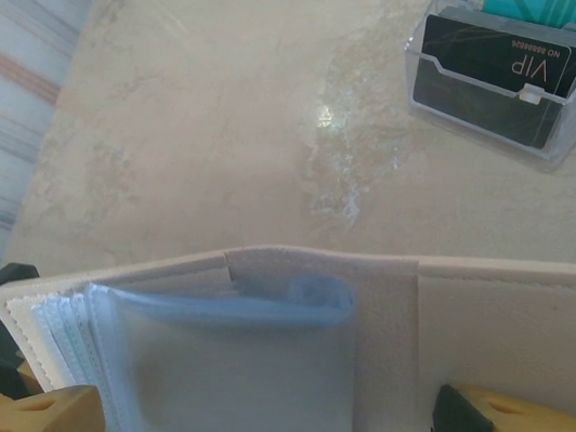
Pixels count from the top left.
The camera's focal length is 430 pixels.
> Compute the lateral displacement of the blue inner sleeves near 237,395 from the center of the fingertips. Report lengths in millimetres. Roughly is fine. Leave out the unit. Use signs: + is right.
-8
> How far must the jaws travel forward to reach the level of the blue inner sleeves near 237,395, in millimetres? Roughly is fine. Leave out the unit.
6
